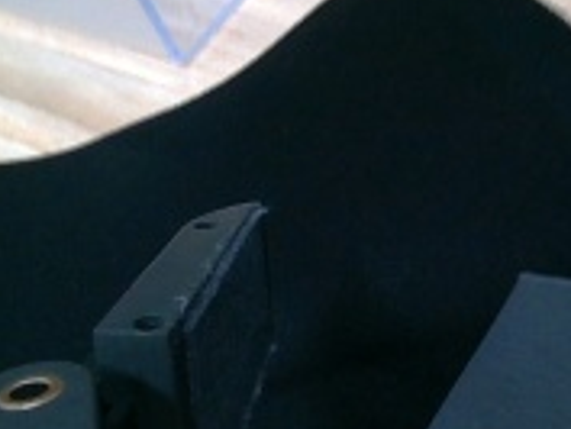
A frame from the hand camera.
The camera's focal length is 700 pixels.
Query: Depth-wise, the spot at <191, 317> or the spot at <204, 124>: which comes first?
1: the spot at <204, 124>
2: the spot at <191, 317>
Result: 2: the spot at <191, 317>
Query: Would the spot at <101, 72> be farther from the viewpoint than the spot at <298, 69>?
1: No
2: Yes
Result: 2: Yes
Query: dist the spot at <101, 72> to the spot at <395, 427>?
1: 14 cm
2: 22 cm
Result: 1: 14 cm
